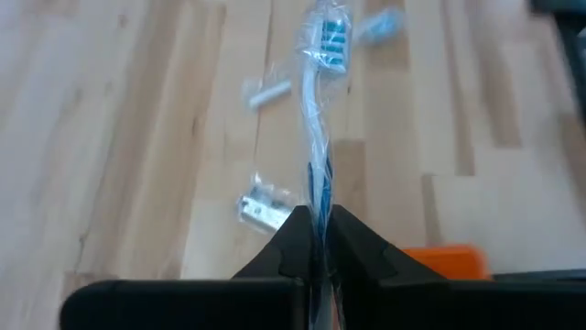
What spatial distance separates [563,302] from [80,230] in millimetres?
278

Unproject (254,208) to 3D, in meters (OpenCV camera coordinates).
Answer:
(-0.031, 0.031, 0.228)

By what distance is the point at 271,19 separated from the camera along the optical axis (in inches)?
11.60

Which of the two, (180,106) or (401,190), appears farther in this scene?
(180,106)

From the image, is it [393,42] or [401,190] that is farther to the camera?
[393,42]

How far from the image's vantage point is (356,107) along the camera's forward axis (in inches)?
10.25

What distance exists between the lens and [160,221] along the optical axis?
0.229 meters

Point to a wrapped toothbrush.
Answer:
(320, 109)

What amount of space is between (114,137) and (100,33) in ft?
0.392

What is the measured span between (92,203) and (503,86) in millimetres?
367

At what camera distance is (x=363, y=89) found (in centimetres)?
26.6

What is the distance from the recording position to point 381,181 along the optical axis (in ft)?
0.781

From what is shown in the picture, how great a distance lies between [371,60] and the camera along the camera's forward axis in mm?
277

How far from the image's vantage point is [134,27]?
0.962 ft

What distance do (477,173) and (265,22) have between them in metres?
0.239

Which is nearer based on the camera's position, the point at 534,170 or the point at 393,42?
the point at 534,170

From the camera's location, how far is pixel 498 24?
291 millimetres

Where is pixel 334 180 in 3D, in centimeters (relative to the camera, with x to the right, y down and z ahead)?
(3.2, 1.0, 23.9)
